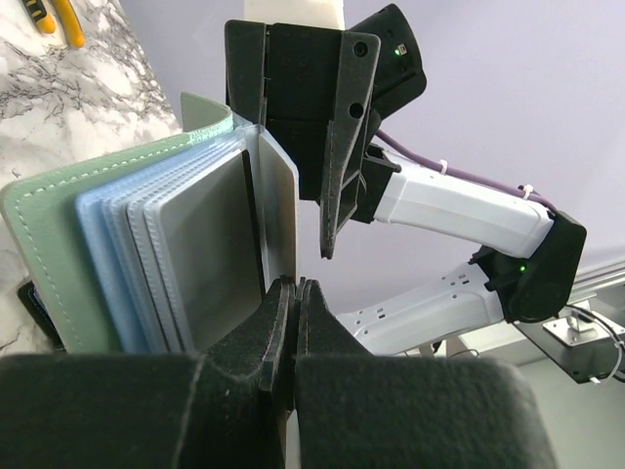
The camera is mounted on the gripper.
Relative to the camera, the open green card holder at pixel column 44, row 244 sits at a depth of 9.6 cm.
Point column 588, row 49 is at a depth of 59.7 cm.
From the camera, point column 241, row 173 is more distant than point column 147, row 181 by 3.8 cm.
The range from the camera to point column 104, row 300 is 11.0 cm.
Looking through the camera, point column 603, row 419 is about 235.1 cm away.
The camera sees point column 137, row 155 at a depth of 11.5 cm.
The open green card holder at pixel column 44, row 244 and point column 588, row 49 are 76.8 cm apart.
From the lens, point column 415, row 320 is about 43.7 cm away.
